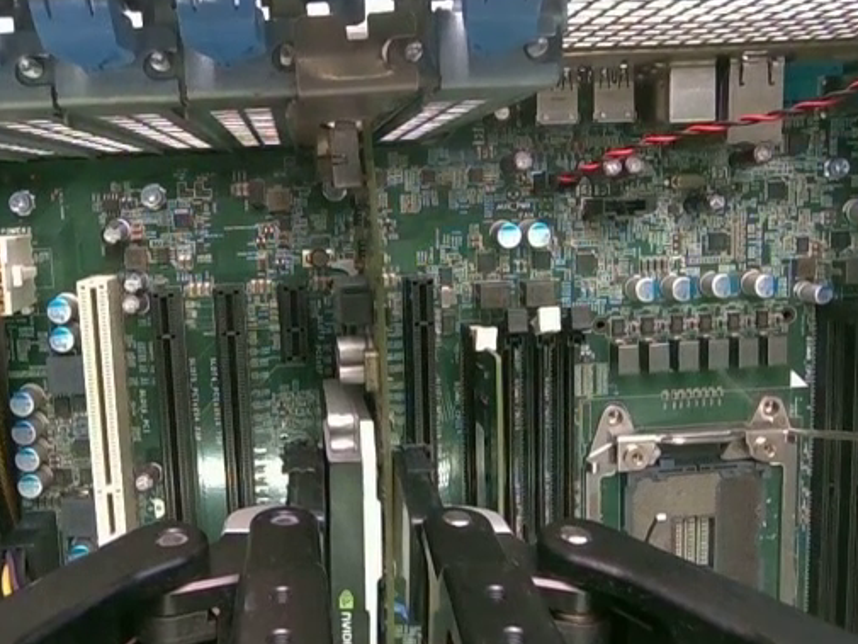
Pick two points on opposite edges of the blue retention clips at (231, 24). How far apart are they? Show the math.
Physical span: about 1.2 cm
Edges: (181, 31), (264, 21)
Span in the image = sqrt((264 - 181)^2 + (31 - 21)^2) = 84 px
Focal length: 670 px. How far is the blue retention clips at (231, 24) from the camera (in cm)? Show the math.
Depth = focal length * physical span / span in the image = 670 * 1.2 / 84 = 9.6 cm
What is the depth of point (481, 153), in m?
0.219
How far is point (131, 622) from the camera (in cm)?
8.8
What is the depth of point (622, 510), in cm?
23.1
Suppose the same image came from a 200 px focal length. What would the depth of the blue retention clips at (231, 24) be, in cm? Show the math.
Depth = focal length * physical span / span in the image = 200 * 1.2 / 84 = 2.9 cm
